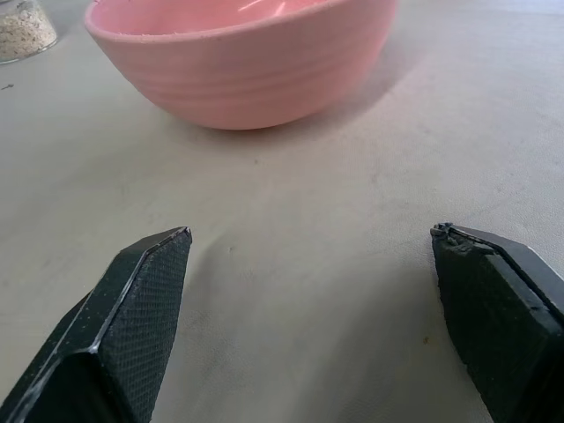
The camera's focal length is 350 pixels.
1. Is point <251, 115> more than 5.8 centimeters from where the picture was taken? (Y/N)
Y
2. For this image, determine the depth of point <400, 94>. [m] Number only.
0.161
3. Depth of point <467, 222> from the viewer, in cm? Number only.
11.1
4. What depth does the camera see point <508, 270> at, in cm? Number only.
6.7
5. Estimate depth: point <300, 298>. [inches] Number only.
4.1
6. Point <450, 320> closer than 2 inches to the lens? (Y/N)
N
